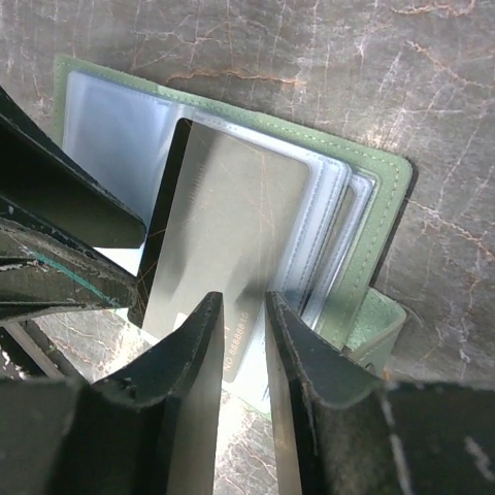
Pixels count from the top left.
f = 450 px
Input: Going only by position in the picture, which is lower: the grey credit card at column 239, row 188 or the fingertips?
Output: the fingertips
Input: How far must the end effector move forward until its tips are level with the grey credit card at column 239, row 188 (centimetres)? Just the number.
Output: 3.5
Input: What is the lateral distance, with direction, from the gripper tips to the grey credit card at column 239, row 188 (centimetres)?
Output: left 0.2
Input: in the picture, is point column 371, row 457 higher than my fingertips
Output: no
